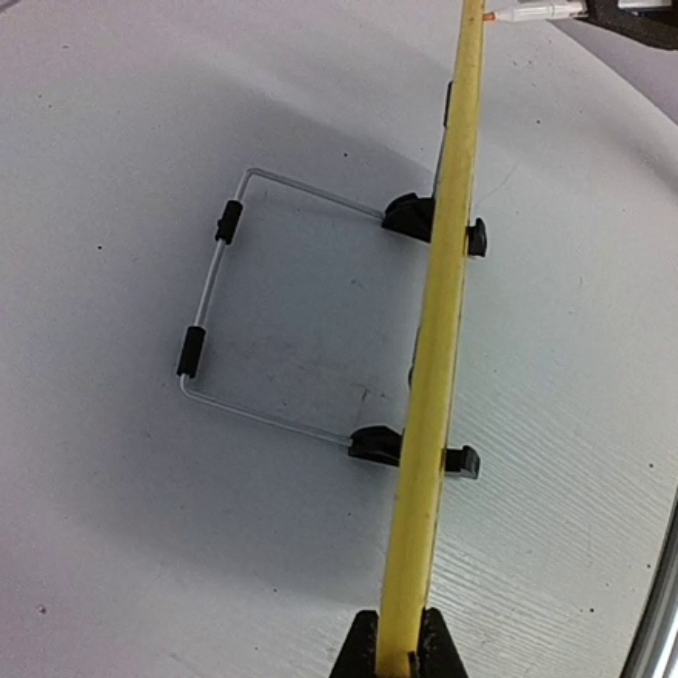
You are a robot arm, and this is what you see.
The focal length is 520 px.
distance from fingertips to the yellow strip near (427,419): 2 in
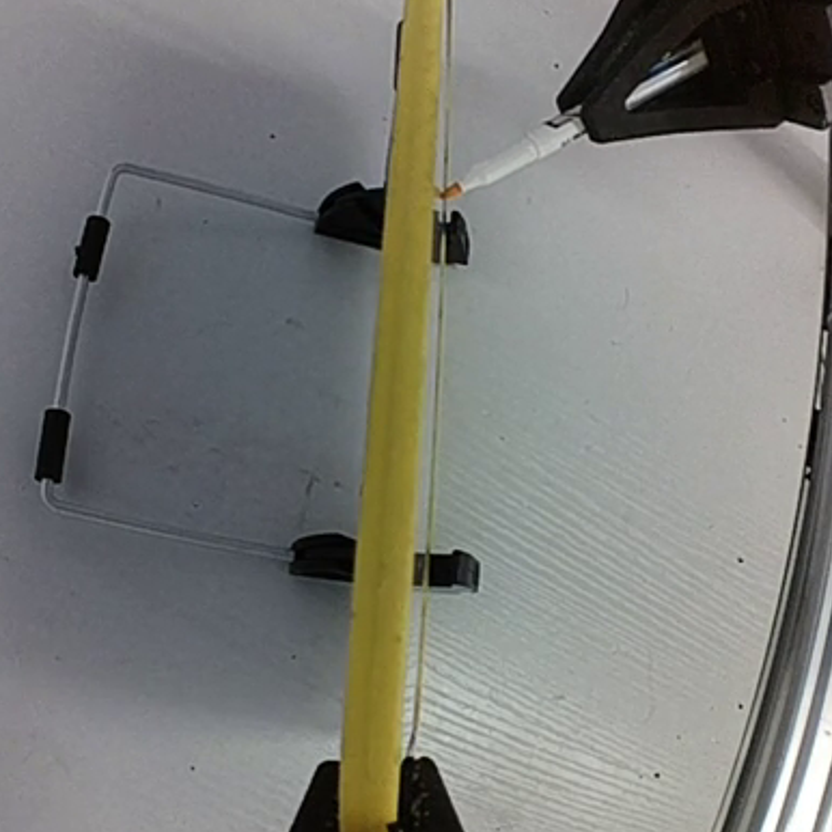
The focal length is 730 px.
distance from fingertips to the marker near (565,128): 8 in
